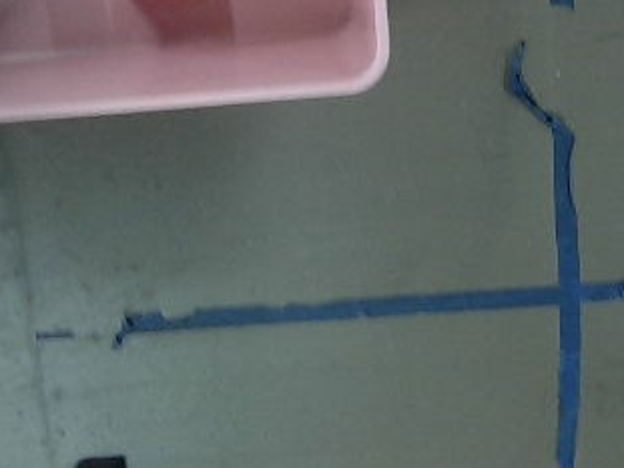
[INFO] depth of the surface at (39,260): 439 mm
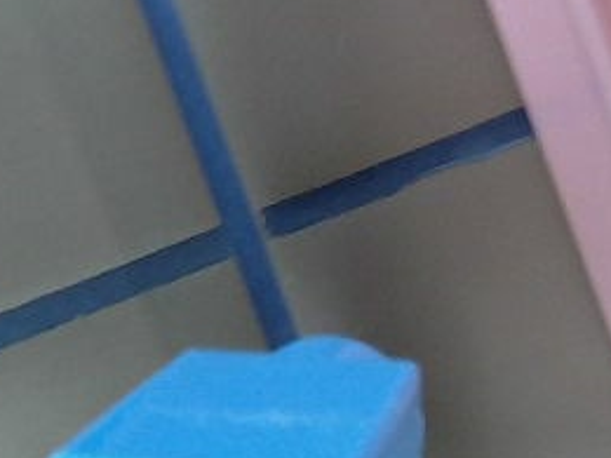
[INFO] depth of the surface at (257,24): 336 mm
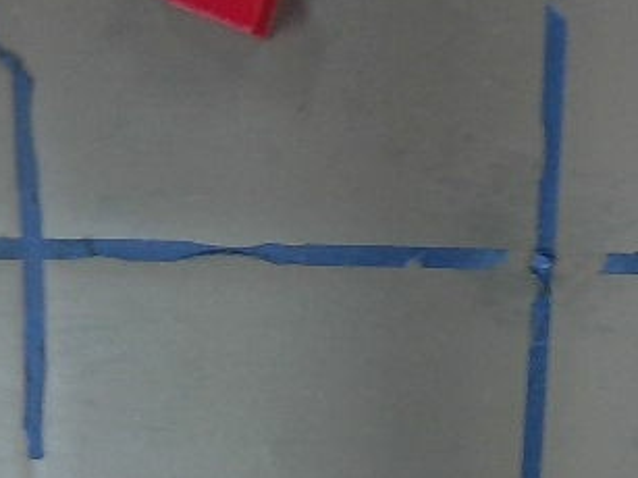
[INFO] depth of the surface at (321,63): 447 mm
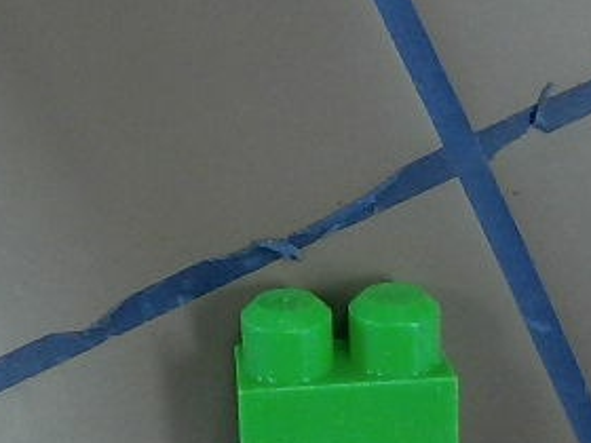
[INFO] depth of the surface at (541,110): 295 mm
